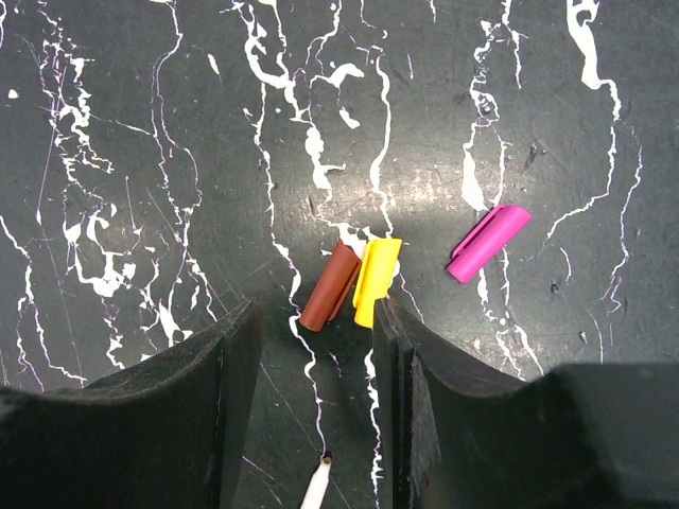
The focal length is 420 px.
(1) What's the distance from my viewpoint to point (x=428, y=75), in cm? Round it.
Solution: approx. 19 centimetres
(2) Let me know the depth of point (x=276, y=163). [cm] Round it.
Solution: approx. 20 centimetres
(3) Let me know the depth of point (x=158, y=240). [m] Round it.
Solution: approx. 0.20 metres
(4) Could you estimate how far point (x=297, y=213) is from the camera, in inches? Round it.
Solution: approx. 8 inches
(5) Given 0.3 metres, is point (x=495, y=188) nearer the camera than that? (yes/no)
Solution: yes
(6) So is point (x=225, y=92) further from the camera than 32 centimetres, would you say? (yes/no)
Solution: no
